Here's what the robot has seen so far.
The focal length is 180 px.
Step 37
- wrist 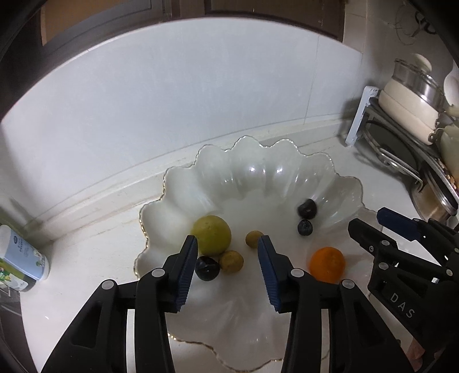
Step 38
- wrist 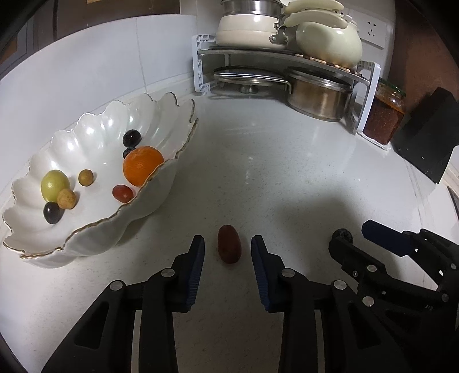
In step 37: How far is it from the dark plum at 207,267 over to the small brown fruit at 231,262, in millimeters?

I'd say 26 millimeters.

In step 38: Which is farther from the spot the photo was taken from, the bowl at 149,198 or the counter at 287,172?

Looks like the counter.

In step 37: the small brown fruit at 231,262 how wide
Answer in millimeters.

Roughly 26 millimeters.

